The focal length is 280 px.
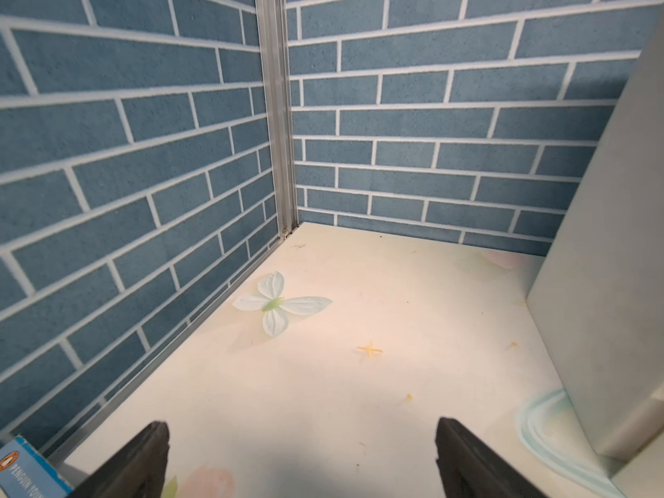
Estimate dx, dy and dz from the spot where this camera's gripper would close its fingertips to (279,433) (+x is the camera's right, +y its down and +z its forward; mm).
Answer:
(-30, 76, 111)

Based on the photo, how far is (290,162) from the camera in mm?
517

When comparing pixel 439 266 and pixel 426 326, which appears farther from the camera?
pixel 439 266

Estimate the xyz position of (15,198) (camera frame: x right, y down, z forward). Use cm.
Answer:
(-23.0, -3.5, 18.0)

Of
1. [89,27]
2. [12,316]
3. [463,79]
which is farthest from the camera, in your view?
[463,79]

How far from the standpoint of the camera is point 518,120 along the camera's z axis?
394 mm

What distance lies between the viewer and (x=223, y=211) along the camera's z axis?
1.293 feet

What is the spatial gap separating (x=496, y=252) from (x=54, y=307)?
53.6 centimetres

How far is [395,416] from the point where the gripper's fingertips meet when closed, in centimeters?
15.8

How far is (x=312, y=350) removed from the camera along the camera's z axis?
274 mm

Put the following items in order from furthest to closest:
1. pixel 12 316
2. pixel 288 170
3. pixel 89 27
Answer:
pixel 288 170, pixel 89 27, pixel 12 316

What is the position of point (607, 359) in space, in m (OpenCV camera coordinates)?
(0.188, 0.072, 0.210)

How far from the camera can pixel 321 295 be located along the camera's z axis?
0.349 metres

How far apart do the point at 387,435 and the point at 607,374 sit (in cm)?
15.4

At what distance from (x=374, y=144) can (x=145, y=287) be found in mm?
379

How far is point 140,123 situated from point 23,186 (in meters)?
0.112

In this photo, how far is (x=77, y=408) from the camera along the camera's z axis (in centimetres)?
23.2

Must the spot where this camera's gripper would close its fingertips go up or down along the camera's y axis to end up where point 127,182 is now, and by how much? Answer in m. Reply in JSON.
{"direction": "up", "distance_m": 0.117}

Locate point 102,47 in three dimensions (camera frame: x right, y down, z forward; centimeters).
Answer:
(-19.3, -15.8, 22.4)

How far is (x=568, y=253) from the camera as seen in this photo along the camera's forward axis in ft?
0.950

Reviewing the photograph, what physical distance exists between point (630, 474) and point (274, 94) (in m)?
0.526

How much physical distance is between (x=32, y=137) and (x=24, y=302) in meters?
0.118

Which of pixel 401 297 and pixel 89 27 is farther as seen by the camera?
pixel 401 297

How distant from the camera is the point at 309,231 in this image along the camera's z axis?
0.514m

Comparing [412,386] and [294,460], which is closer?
[294,460]

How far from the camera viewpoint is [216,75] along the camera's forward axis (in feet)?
1.140

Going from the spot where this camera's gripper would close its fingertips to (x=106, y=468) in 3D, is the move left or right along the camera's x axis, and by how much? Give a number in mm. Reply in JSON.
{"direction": "left", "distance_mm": 47}
